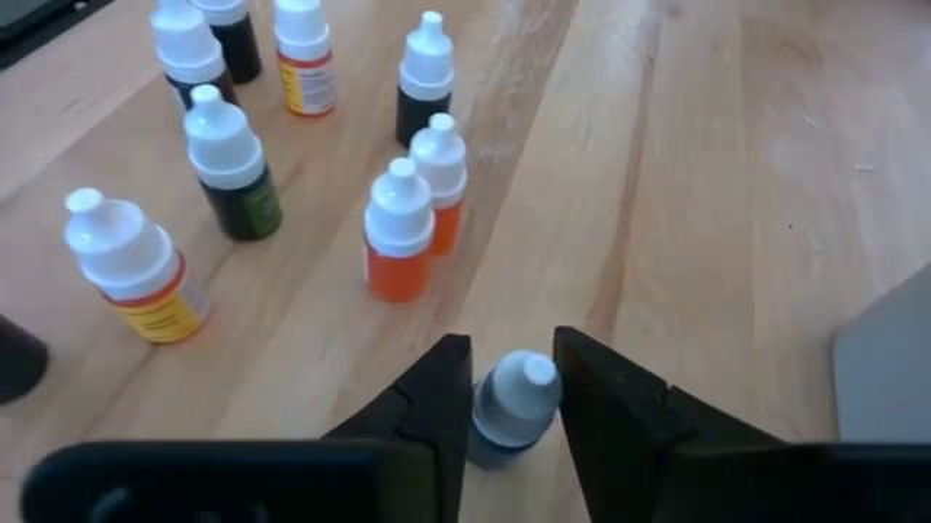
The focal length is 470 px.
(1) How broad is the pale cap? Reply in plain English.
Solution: The physical width of the pale cap comes out to 0.017 m.
